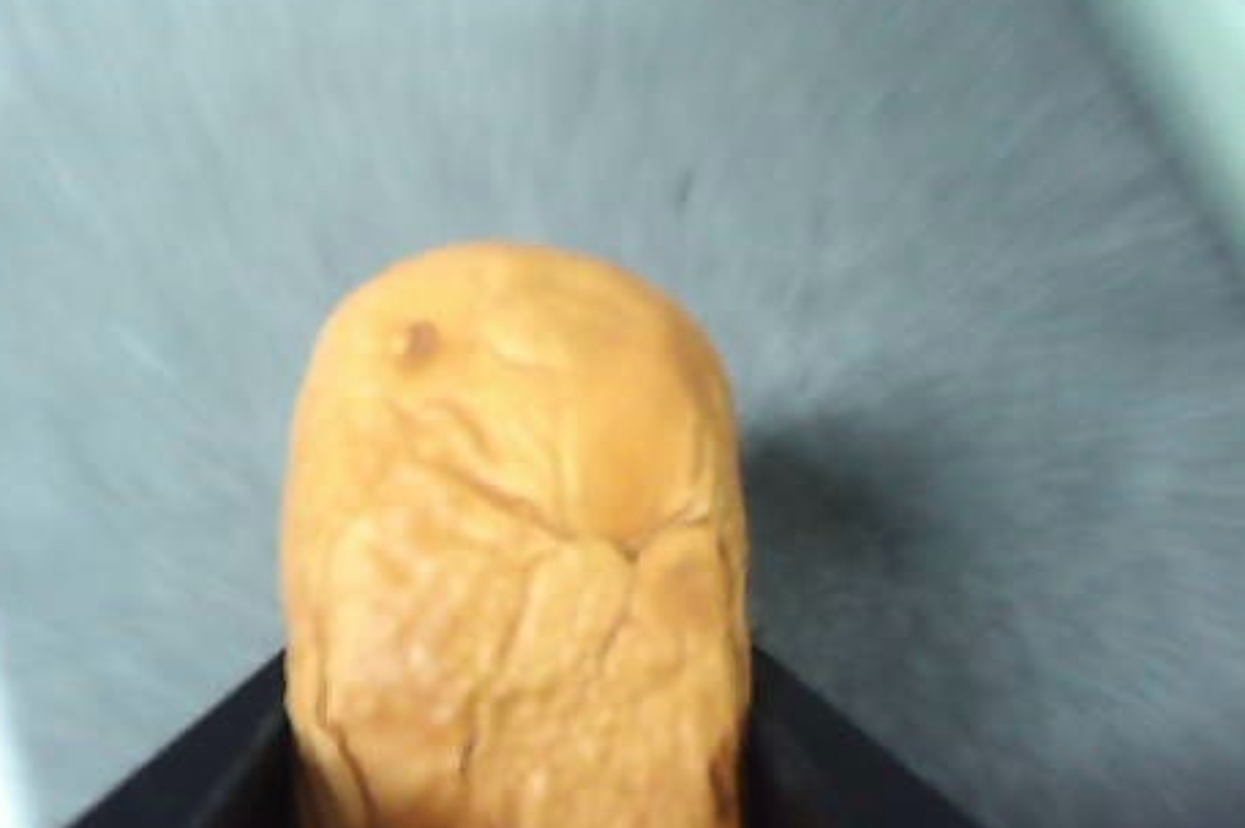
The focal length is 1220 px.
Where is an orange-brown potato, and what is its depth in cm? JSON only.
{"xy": [518, 698], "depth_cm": 10.0}
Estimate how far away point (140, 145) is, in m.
0.233
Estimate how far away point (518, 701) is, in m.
0.100
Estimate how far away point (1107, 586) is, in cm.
18.4
